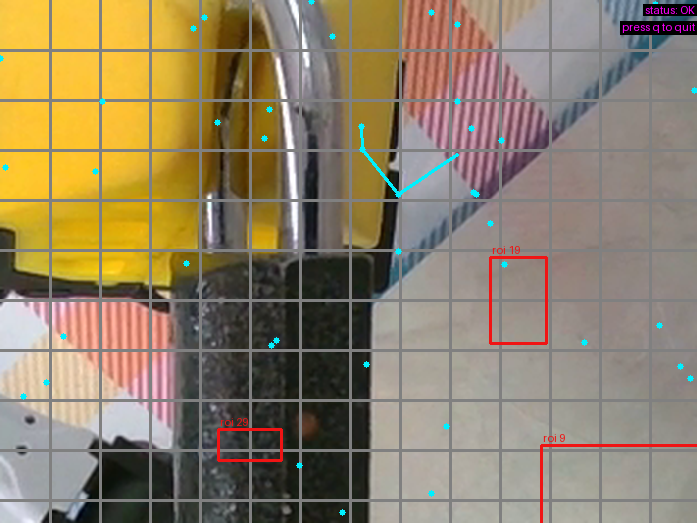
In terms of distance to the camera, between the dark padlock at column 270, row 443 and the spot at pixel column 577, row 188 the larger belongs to the spot at pixel column 577, row 188.
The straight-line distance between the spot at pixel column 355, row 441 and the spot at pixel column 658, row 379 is 42 centimeters.
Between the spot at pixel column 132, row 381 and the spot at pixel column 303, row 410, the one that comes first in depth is the spot at pixel column 303, row 410.
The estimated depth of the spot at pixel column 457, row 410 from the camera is 54 centimeters.
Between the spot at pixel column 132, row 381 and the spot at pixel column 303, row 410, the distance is 74 centimeters.
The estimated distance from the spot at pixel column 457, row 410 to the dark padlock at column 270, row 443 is 49 centimeters.
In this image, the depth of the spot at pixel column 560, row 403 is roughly 49 centimeters.
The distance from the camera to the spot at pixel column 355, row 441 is 7 centimeters.
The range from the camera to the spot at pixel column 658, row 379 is 45 centimeters.
